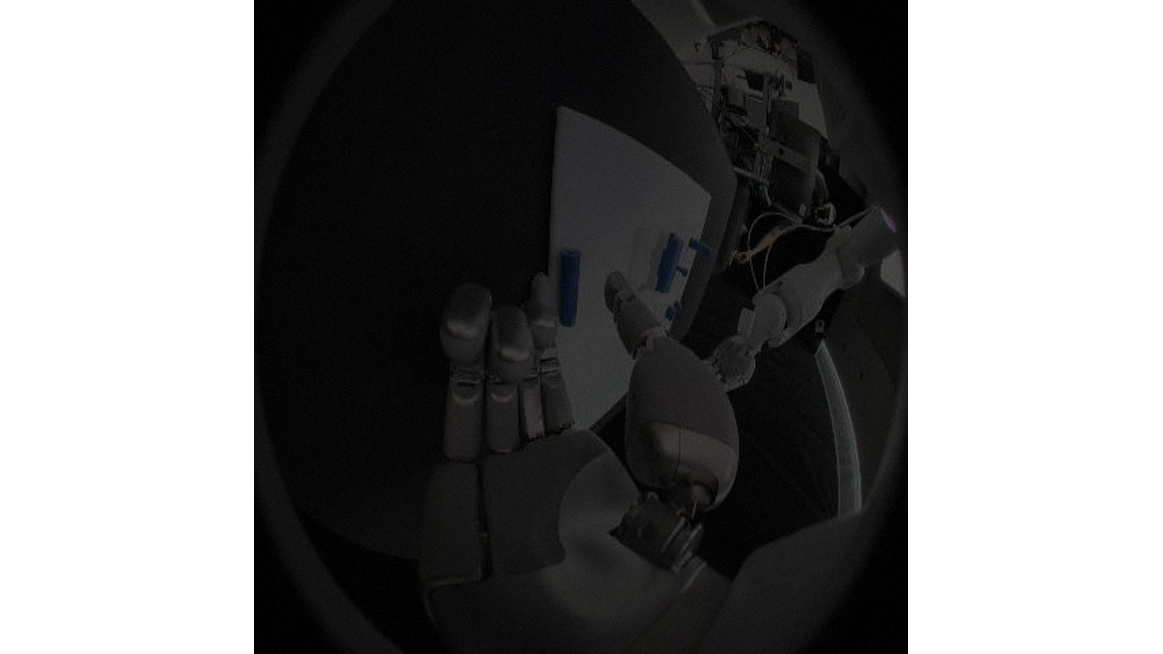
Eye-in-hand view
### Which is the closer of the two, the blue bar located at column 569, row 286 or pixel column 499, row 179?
Pixel column 499, row 179

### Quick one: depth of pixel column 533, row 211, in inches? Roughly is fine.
About 4 inches

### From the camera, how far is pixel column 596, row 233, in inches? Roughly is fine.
About 6 inches

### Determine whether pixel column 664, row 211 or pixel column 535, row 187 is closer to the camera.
Pixel column 535, row 187

